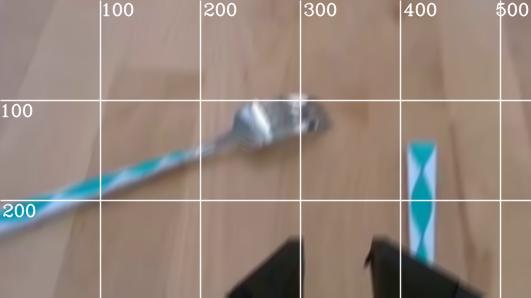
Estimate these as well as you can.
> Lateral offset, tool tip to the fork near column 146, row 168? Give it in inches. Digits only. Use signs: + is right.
-3.4
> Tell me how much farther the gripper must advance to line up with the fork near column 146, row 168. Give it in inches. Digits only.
2.8
